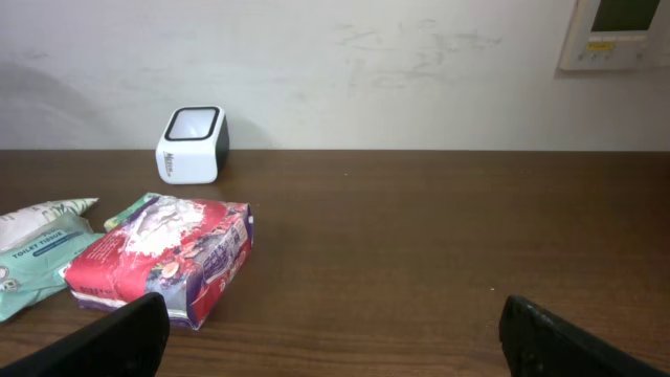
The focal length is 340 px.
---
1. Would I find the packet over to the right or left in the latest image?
Left.
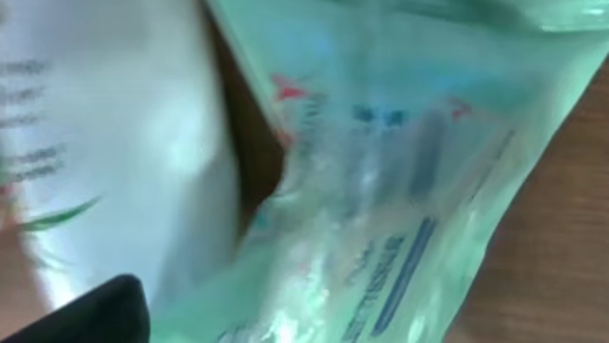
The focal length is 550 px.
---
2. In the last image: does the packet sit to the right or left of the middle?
Right.
